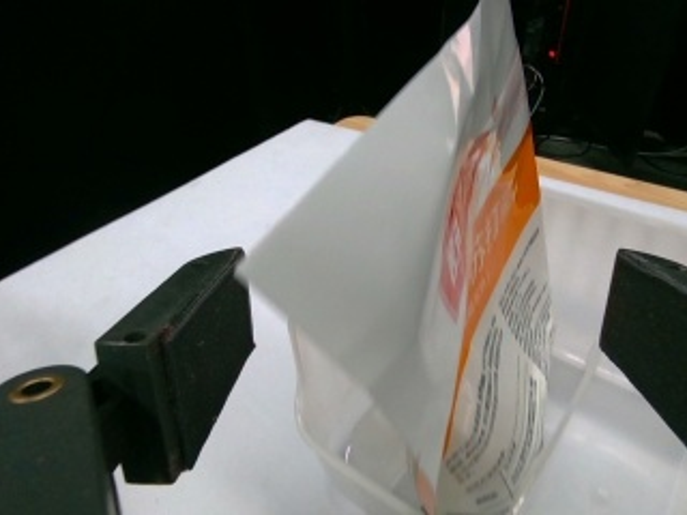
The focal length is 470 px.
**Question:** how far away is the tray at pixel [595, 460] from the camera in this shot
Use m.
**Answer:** 0.198 m

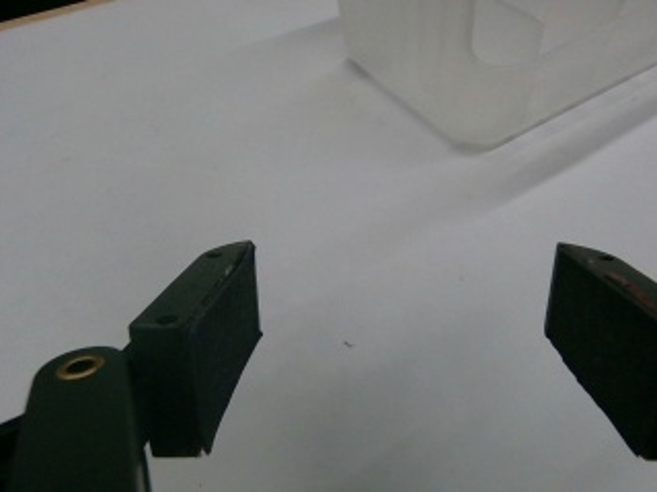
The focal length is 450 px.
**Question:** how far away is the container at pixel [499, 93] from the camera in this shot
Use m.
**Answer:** 0.197 m

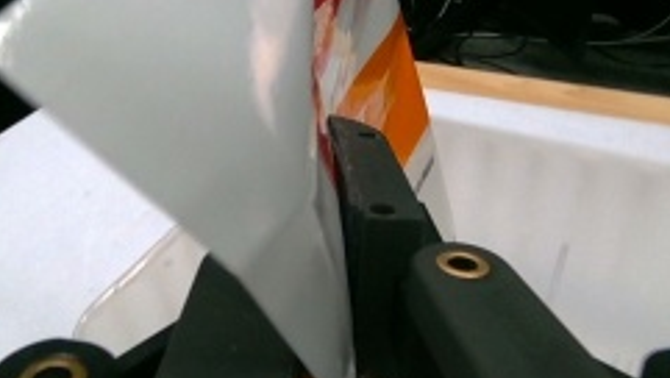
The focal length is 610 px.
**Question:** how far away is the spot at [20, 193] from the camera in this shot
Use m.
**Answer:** 0.341 m

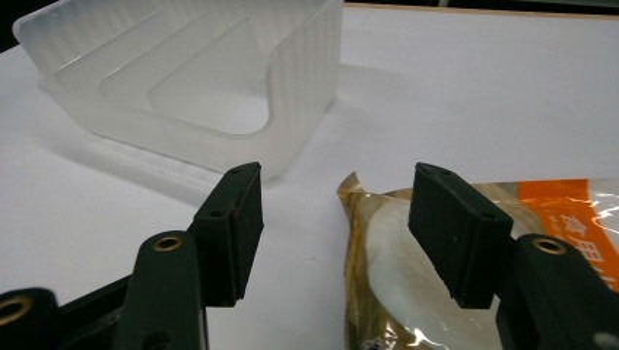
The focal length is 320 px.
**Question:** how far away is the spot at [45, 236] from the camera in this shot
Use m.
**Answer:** 0.214 m

